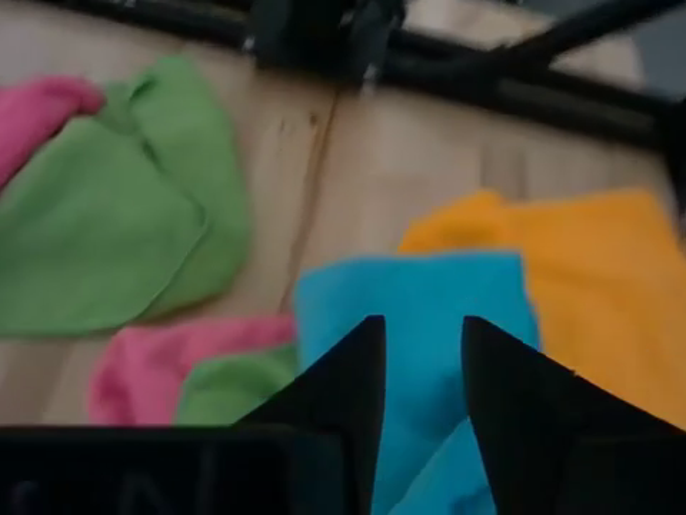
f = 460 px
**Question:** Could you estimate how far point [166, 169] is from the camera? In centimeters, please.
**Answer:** 33.3

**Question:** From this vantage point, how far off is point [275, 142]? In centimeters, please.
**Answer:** 38.3

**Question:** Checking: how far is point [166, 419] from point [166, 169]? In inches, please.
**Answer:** 6.9

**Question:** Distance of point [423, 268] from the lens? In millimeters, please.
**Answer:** 301

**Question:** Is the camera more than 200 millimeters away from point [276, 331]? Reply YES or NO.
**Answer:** YES.

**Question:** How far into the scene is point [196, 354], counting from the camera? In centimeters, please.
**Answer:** 25.6

